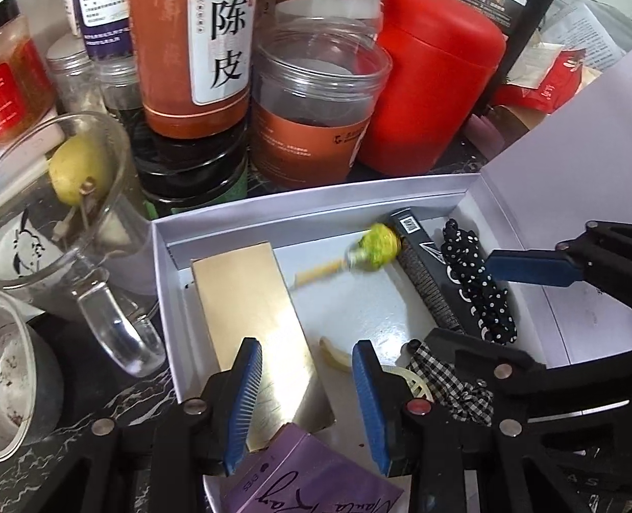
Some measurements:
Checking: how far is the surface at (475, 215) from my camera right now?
8.6 in
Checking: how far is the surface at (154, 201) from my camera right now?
6.0 in
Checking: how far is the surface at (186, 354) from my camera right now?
5.6 in
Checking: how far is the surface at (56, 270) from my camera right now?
3.0 in
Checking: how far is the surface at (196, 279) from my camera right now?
5.9 in
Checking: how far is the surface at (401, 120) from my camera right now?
8.1 in
